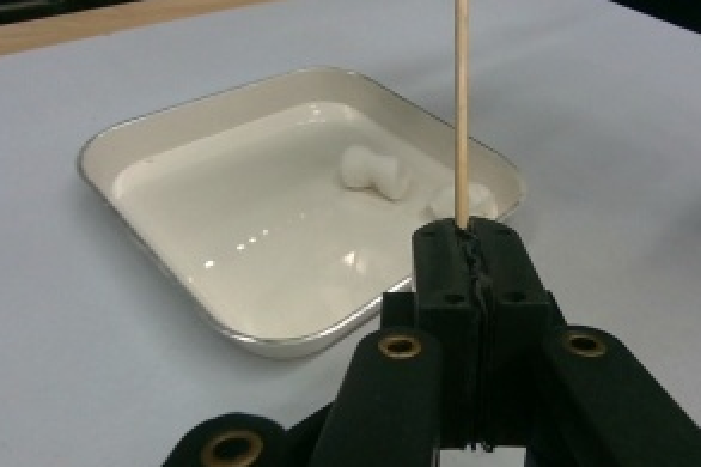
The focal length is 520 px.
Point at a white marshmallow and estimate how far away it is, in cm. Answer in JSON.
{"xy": [372, 168], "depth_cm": 24.3}
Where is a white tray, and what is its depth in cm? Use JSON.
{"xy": [283, 245], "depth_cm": 21.1}
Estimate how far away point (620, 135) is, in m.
0.311
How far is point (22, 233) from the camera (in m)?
0.201
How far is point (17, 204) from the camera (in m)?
0.213
